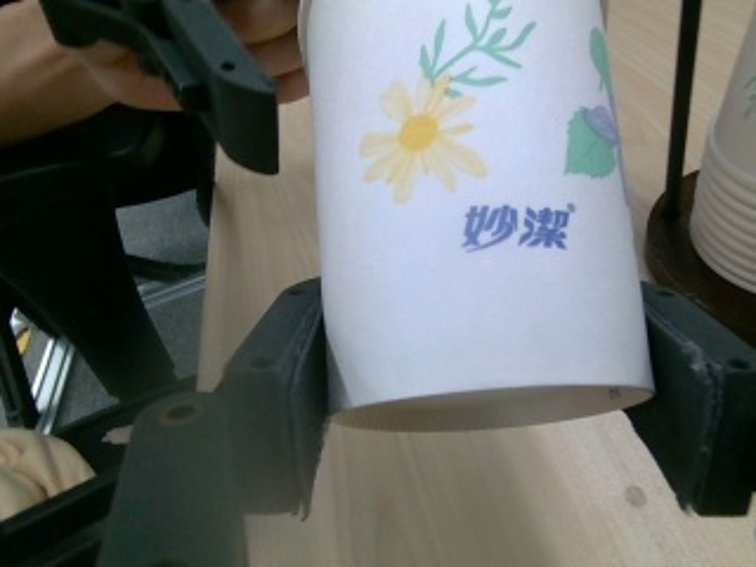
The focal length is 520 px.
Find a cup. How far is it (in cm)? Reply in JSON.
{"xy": [483, 294], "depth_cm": 6.2}
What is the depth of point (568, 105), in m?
0.07
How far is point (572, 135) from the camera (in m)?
0.07
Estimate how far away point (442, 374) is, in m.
0.06
